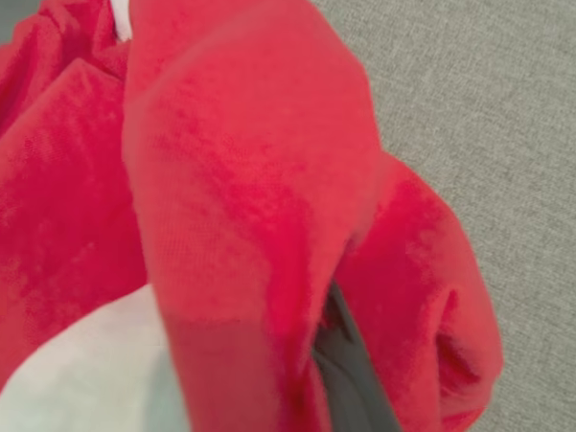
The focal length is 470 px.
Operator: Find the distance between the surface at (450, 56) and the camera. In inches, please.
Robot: About 8.0 in.
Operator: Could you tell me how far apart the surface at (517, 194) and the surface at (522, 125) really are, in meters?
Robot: 0.031 m
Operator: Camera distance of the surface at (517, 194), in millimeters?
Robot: Looks like 180 mm.
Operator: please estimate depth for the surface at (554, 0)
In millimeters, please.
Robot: It's about 219 mm away.
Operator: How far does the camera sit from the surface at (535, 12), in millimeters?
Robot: Somewhere near 215 mm.
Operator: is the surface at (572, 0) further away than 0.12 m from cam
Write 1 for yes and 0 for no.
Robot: 1
